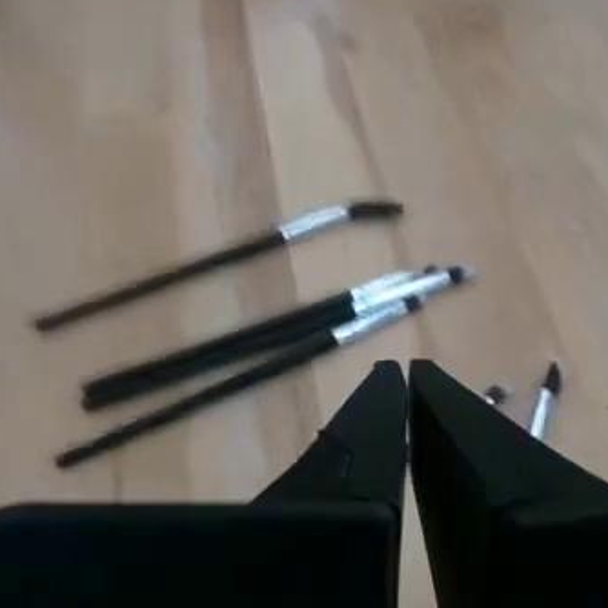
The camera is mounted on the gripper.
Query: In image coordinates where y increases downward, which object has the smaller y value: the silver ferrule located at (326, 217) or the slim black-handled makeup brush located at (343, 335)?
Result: the silver ferrule
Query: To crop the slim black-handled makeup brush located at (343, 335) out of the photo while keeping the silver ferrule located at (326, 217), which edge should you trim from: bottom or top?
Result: bottom
